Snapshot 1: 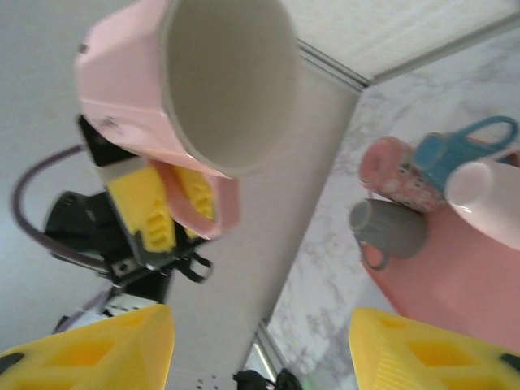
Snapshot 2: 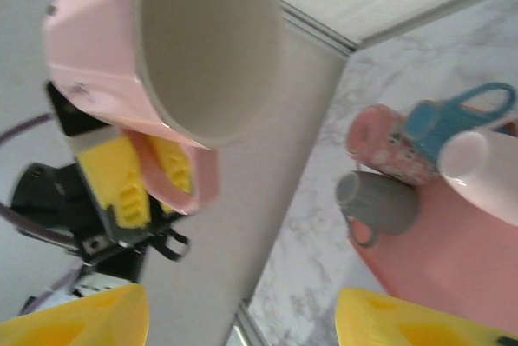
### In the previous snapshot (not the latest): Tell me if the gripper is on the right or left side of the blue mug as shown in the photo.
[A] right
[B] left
[B] left

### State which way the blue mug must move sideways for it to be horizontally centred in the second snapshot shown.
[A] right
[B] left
[B] left

